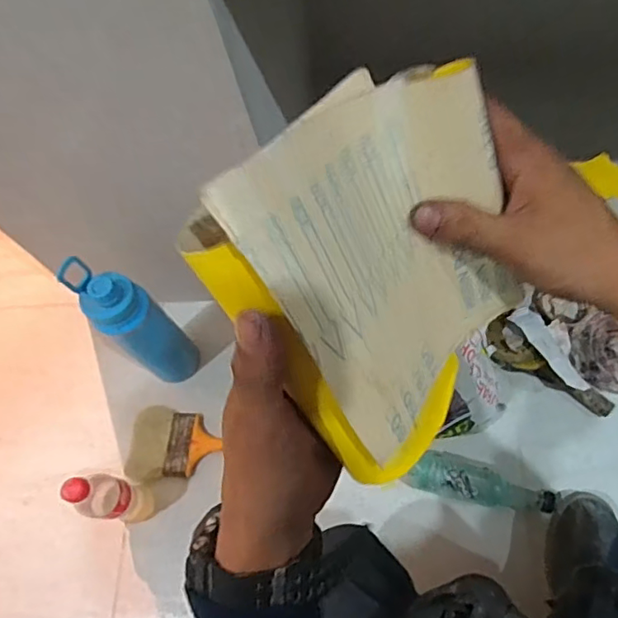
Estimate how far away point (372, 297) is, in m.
0.257
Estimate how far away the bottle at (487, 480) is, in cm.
82.1
